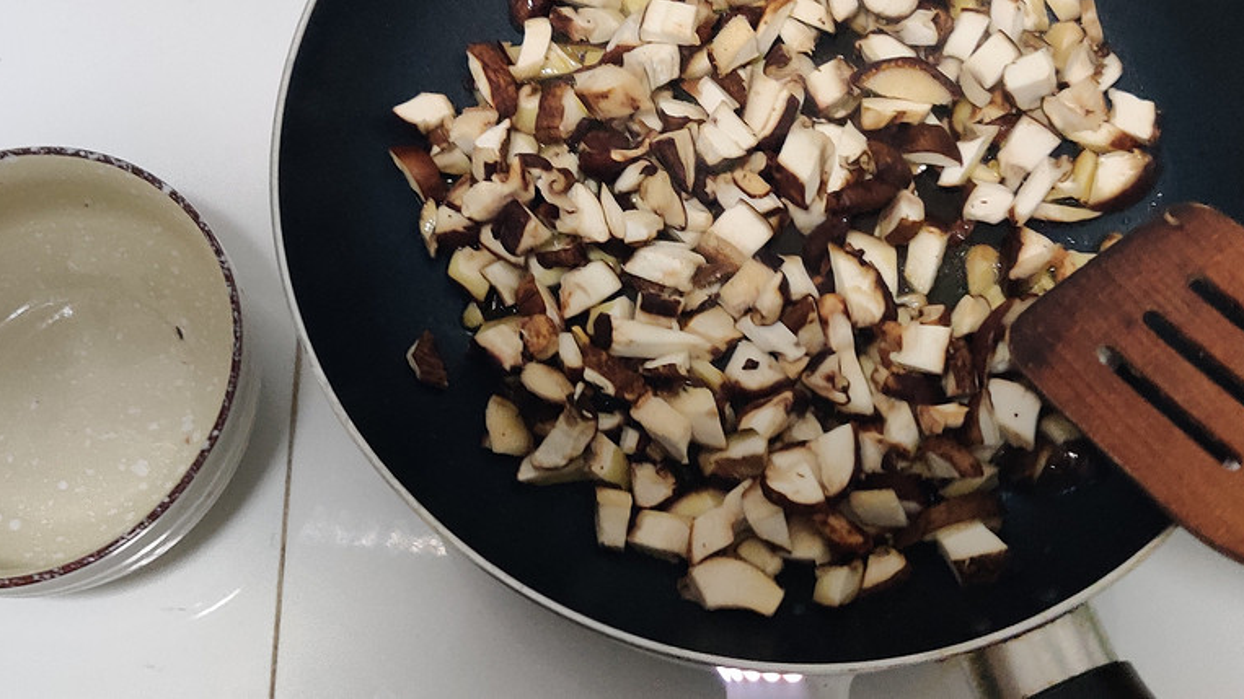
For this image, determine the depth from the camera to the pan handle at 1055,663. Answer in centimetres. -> ~36.2 centimetres.
